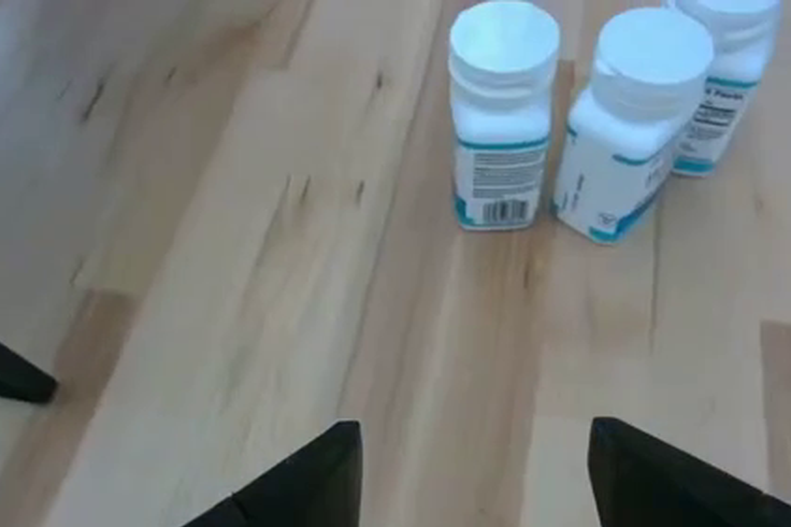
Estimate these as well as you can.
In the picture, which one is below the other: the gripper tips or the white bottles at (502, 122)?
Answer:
the gripper tips
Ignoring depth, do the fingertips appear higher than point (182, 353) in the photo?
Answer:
no
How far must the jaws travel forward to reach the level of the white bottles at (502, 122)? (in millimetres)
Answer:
139 millimetres
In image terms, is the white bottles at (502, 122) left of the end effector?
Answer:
no
